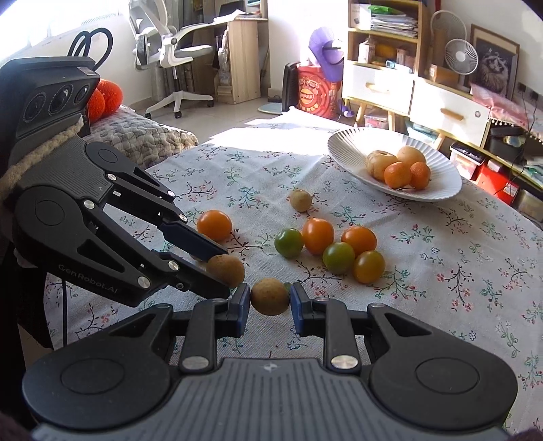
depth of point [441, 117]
The camera sees point [441, 117] at a depth of 86.7cm.

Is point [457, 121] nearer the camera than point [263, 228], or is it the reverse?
In the depth comparison of point [457, 121] and point [263, 228], the closer one is point [263, 228].

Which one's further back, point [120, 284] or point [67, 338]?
Comparing point [120, 284] with point [67, 338], the object at greater depth is point [67, 338].

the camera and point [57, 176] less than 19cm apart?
yes

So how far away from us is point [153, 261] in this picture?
Measured from the camera, point [153, 261] is 12.5cm away.

